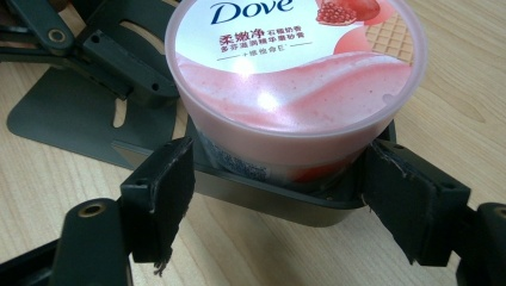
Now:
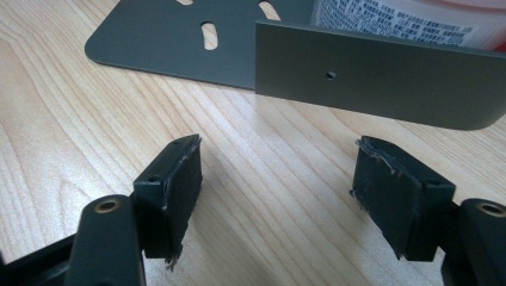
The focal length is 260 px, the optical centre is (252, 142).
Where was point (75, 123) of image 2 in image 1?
out of view
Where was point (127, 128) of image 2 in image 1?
[28, 202]
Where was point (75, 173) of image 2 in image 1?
out of view
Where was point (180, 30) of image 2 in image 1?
[97, 103]
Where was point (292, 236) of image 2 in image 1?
out of view
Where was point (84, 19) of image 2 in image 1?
[17, 84]
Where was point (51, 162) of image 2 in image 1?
out of view
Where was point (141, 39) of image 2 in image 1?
[60, 112]
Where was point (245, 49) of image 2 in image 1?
[146, 128]
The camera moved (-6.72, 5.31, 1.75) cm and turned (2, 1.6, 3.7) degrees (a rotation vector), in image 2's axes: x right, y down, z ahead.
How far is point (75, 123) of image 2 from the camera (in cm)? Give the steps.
Same point in image 1: out of view, so can't triangulate
Estimated depth ≈ 12.2 cm
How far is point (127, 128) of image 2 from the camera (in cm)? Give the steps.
Same point in image 1: (28, 202)
Lens distortion: small
Corrected for the turn = (28, 202) rotated by (-2, -1.6, -3.7) degrees = (18, 228)
Shift in x = 18 - 127 = -109 px
Pixels from centre = 18 - 252 = -234 px
Depth = (focal length * move right - pixels from centre * move ahead) / shift = (260 * (-6.72) - (-234) * 1.75) / (-109) = (-1747.2 - (-409.5)) / (-109) = -1337.7 / (-109) = 12.3 cm
